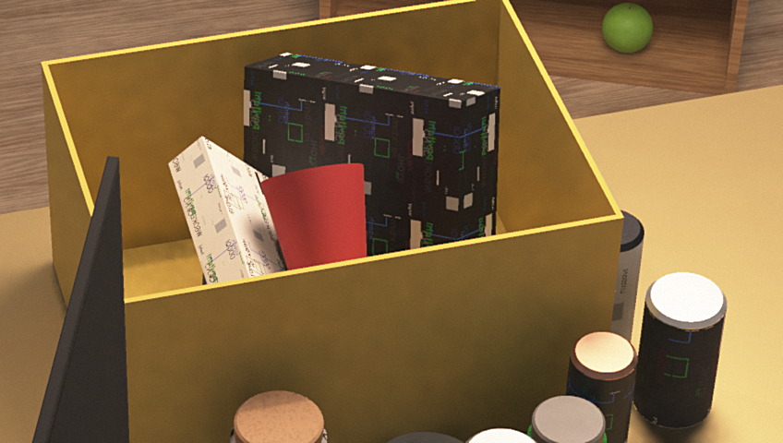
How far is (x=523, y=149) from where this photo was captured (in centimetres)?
243.5

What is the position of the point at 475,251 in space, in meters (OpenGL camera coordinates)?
(0.064, -0.023, -2.193)

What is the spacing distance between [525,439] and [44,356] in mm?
455

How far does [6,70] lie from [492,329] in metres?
1.908

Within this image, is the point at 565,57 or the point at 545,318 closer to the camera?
the point at 545,318

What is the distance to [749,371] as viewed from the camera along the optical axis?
2408mm

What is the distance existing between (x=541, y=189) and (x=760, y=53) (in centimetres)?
178.4

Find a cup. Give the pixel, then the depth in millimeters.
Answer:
(319, 214), 2203 millimeters

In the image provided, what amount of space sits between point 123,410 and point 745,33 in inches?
88.99

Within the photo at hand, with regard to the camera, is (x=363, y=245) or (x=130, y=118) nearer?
(x=363, y=245)

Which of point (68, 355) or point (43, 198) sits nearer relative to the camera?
point (68, 355)

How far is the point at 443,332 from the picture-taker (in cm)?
224.2

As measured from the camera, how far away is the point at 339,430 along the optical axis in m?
2.281

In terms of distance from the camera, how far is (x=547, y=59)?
13.356 ft

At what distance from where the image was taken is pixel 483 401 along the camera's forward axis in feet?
7.572

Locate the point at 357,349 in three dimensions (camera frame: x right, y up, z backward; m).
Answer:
(-0.026, -0.100, -2.226)

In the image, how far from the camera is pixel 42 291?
245.2 centimetres

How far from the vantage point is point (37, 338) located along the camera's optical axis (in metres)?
2.408
